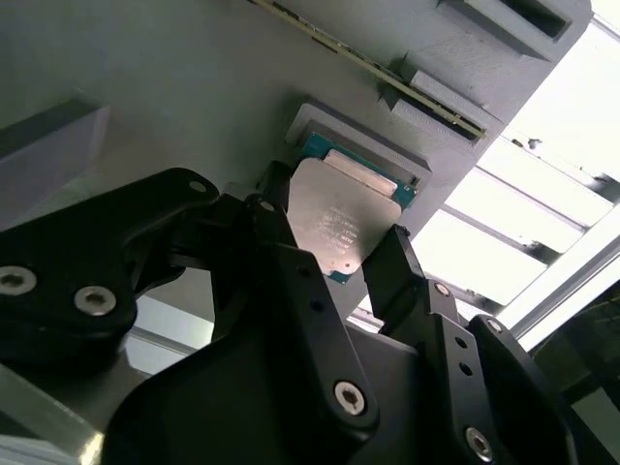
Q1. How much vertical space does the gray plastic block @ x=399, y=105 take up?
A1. About 3.0cm.

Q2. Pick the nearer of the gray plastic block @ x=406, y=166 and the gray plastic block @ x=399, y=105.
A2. The gray plastic block @ x=399, y=105.

